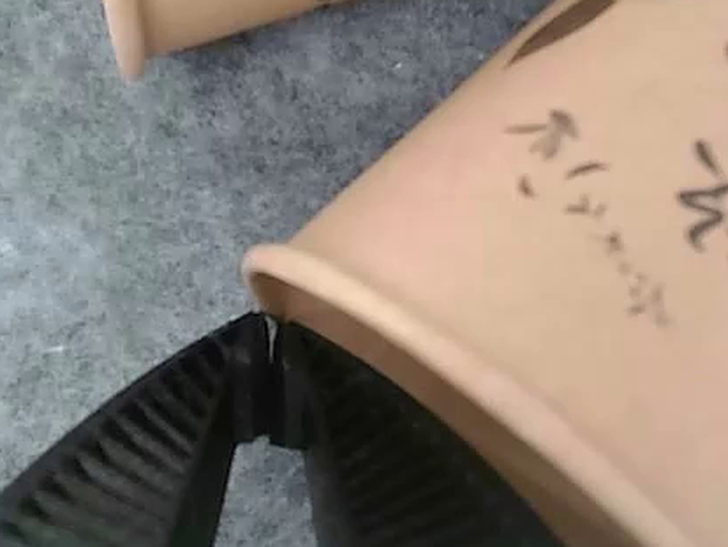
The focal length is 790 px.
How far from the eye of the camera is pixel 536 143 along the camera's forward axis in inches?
3.49

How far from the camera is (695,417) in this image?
0.078 meters

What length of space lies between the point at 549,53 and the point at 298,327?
0.182 ft

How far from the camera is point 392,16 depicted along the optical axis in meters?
0.145

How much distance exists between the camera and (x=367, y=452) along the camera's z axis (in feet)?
0.327

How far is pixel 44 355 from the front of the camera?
5.33 inches

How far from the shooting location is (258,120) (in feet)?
0.462

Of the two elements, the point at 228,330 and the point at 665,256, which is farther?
the point at 228,330

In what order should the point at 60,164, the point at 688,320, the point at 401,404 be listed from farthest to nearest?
the point at 60,164 > the point at 401,404 > the point at 688,320

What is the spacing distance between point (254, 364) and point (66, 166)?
0.165ft

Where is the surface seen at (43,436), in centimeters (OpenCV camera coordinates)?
(-5.5, 2.8, 13.6)

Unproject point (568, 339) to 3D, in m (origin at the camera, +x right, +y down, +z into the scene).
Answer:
(0.020, 0.006, 0.078)

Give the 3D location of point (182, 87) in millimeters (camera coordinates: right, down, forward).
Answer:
(-33, -33, 139)

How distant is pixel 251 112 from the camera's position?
0.141 m

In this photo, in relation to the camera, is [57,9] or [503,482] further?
[57,9]

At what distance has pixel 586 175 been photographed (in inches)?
3.36

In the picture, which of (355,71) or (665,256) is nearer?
(665,256)

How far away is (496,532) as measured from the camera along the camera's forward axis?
87 millimetres

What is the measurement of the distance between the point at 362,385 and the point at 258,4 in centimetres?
5.4

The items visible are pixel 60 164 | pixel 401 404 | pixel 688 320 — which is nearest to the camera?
pixel 688 320

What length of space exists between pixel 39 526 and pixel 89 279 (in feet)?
0.192

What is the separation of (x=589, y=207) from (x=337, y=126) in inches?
2.66

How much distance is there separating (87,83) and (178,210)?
0.092 feet
